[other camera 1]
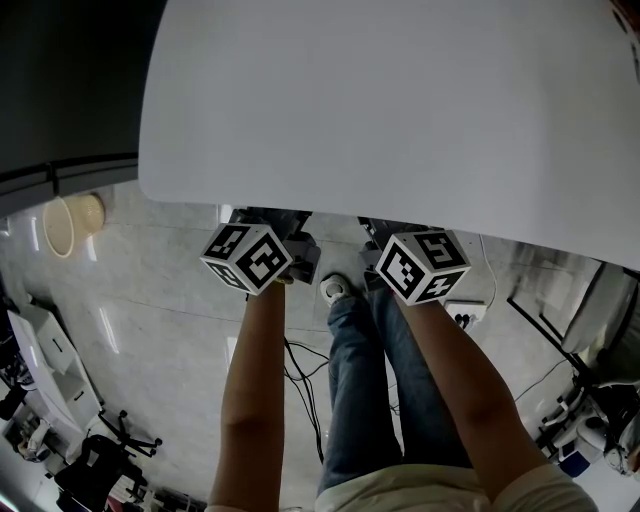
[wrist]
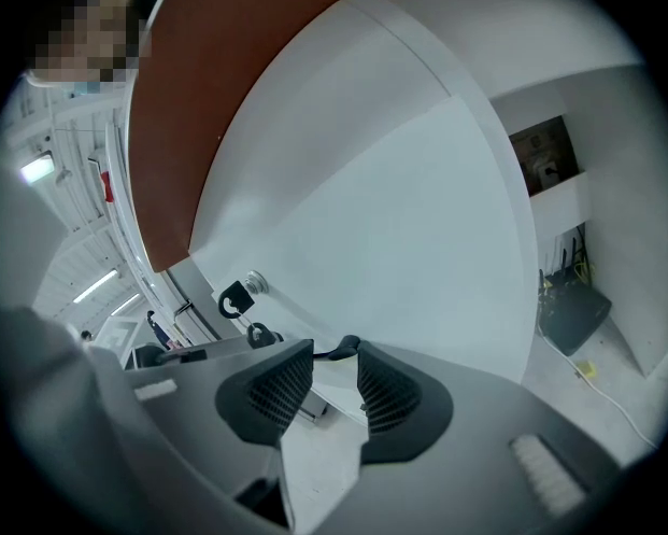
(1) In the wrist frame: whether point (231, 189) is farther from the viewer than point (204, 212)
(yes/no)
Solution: no
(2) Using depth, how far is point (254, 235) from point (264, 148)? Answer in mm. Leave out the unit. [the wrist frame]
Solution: 59
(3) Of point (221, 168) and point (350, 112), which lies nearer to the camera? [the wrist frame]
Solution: point (350, 112)
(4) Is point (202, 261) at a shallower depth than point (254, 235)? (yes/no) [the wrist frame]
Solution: no
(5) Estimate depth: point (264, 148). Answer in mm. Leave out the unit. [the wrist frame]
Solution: 73
